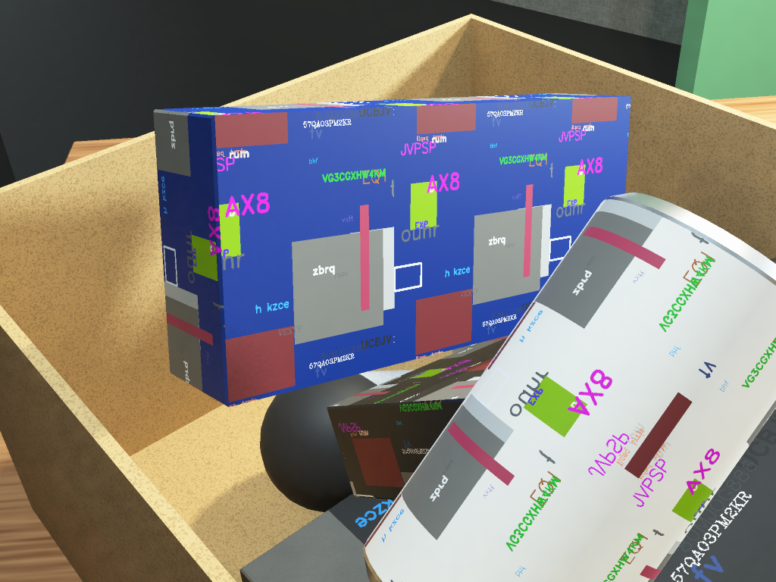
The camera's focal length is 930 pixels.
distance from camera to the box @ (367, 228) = 296 millimeters.
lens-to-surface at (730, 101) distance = 785 millimeters.
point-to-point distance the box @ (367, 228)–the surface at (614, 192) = 122 millimeters.
